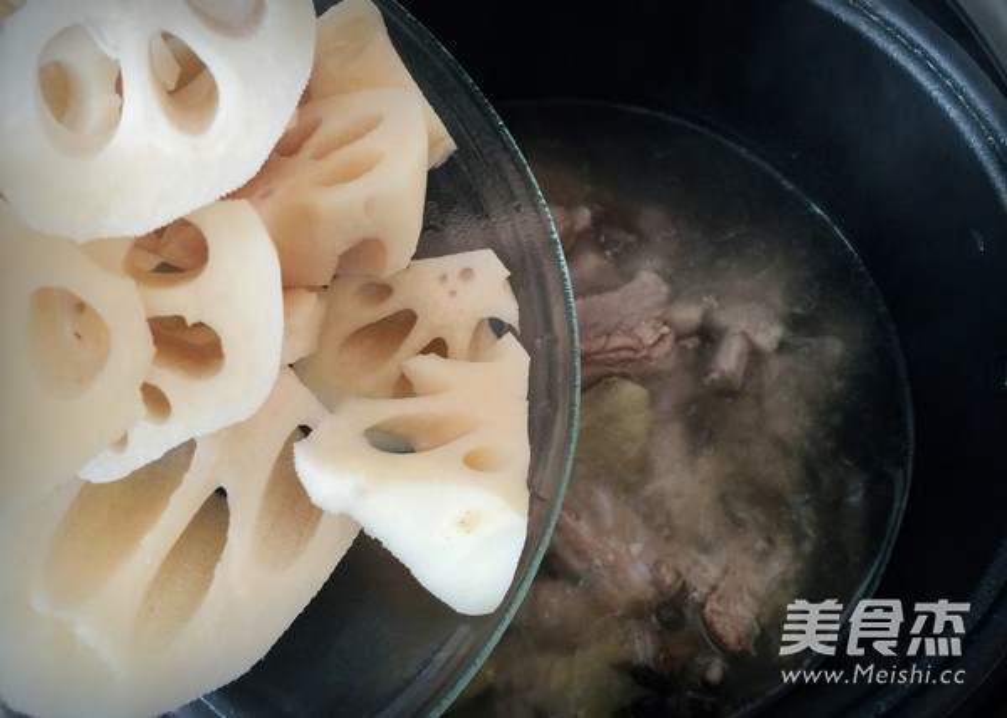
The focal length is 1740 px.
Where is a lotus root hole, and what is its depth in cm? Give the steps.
Location: (109, 525)
Edges: (47, 596), (188, 442)
Span in pixels = √((188 − 47)² + (596 − 442)²) = 209 px
Actual span ≈ 4.1 cm
Distance = focal length × actual span ÷ span in pixels = 1740 × 4.1 ÷ 209 = 34.1 cm
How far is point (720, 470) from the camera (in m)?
0.483
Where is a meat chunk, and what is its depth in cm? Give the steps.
Location: (625, 327)
Edges: (583, 374), (665, 282)
Span in pixels = √((665 − 583)² + (374 − 282)²) = 123 px
Actual span ≈ 3.5 cm
Distance = focal length × actual span ÷ span in pixels = 1740 × 3.5 ÷ 123 = 49.5 cm
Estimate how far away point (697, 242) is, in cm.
52.0
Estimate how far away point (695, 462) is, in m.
0.483
